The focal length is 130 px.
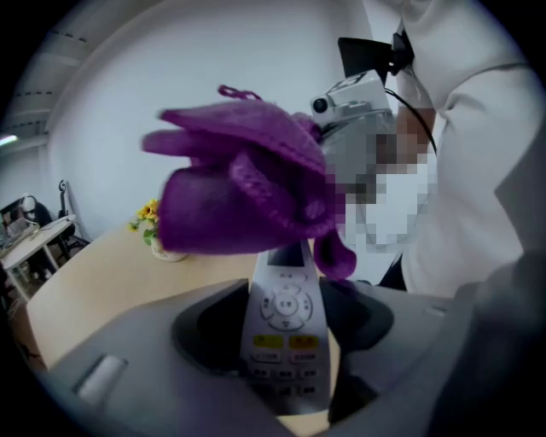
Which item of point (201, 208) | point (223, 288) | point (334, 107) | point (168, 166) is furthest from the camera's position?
point (168, 166)

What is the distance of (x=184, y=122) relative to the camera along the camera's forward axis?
42 mm

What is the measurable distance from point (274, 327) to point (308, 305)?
0.079 feet

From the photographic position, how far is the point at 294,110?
1.881 ft

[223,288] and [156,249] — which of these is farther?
[156,249]

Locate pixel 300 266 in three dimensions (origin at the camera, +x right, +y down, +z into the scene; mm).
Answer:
(19, 36, 90)

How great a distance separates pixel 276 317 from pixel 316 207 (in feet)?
0.221

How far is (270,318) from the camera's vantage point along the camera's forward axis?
6.5 cm

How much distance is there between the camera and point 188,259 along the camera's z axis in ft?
1.028

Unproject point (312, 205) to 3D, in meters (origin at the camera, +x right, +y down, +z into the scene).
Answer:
(0.019, -0.006, 0.061)

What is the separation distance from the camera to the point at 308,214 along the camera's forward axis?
2.45 inches

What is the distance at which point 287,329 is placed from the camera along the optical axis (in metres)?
0.060

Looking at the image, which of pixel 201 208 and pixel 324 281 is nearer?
pixel 201 208

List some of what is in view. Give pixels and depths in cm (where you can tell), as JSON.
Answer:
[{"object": "grey remote control", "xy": [288, 329], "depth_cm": 6.0}, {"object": "purple cloth", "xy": [242, 184]}]

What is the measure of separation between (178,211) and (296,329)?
0.086 metres

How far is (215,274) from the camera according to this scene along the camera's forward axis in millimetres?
279

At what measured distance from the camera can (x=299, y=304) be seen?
7.0 cm

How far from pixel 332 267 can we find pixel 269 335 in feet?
0.212
